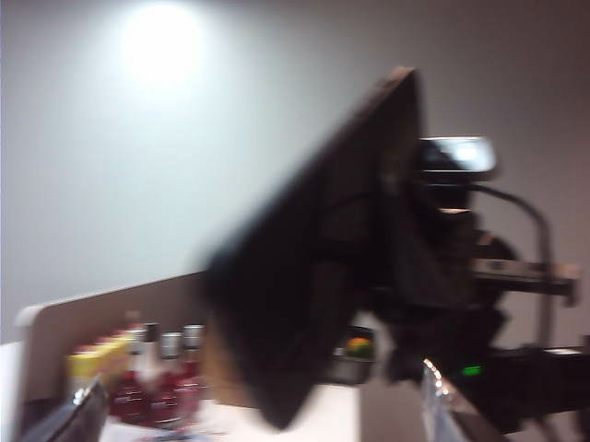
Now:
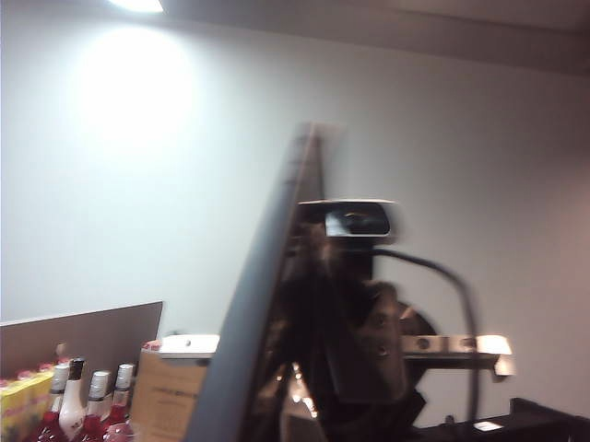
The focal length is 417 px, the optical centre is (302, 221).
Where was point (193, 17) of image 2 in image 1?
out of view
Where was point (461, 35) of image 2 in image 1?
out of view
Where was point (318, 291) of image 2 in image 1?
moved
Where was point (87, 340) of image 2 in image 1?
[153, 306]
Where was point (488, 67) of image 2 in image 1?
out of view
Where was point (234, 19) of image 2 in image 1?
out of view
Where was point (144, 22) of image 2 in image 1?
out of view
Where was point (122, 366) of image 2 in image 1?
[189, 327]
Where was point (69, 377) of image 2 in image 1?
[143, 339]
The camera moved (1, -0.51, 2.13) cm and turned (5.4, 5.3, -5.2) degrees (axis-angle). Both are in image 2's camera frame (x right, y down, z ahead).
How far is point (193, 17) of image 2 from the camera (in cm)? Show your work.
Same point in image 1: out of view, so can't triangulate
Depth by eye ≈ 207.7 cm
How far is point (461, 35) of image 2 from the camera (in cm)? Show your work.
Same point in image 1: out of view, so can't triangulate
Depth by eye ≈ 202.6 cm
